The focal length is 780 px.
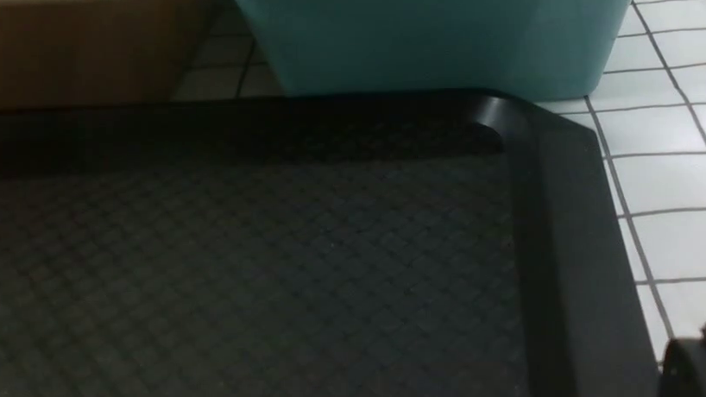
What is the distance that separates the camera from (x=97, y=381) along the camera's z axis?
0.988 ft

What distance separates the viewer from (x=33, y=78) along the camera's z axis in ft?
1.394

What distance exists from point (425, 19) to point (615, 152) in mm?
112

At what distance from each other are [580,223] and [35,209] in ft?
0.842

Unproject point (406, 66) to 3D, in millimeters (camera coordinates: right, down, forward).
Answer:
(27, -68, 397)

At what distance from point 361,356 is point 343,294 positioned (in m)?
0.034

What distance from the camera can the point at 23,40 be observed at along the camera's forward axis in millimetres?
401

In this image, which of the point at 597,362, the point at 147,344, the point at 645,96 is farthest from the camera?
the point at 645,96

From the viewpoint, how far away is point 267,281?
1.079ft

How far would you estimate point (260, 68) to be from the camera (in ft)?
1.593

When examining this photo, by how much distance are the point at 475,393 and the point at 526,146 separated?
5.47 inches

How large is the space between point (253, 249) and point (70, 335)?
7.8cm

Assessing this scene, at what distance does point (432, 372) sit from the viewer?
27.9 centimetres

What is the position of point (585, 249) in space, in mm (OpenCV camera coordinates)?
(89, 20, 293)

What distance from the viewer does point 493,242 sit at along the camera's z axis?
0.327m

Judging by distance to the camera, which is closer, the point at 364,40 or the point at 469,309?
the point at 469,309

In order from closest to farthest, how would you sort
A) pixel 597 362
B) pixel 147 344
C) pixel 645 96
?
1. pixel 597 362
2. pixel 147 344
3. pixel 645 96

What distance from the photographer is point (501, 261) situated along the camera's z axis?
318 mm

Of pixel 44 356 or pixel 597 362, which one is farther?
pixel 44 356

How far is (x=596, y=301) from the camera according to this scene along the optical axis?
0.273 m

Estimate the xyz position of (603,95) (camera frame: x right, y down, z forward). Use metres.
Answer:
(0.134, -0.055, 0.408)

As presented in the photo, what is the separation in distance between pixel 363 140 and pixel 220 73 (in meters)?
0.129

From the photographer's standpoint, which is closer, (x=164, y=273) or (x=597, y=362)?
(x=597, y=362)
